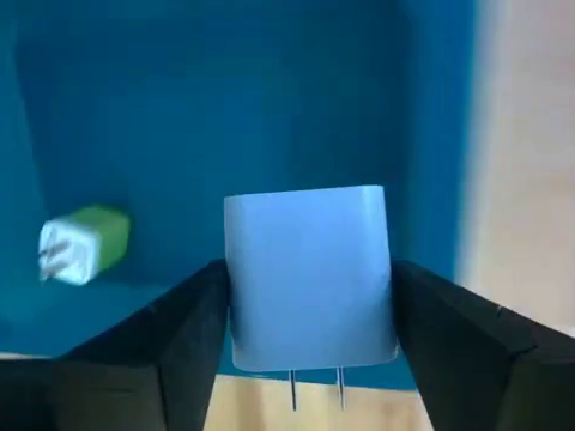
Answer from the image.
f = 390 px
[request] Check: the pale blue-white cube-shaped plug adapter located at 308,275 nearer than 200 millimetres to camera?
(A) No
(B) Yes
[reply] (B)
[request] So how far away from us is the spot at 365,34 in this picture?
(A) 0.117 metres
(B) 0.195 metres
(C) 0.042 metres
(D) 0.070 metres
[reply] (B)
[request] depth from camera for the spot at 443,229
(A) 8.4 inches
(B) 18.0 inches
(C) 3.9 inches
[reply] (A)
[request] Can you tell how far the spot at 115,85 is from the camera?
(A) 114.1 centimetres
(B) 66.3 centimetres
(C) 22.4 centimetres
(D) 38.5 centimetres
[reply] (C)
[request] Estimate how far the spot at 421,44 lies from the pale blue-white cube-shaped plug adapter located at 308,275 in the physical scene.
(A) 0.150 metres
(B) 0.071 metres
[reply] (A)
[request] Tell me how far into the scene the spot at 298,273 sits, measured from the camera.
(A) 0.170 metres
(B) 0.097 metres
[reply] (B)
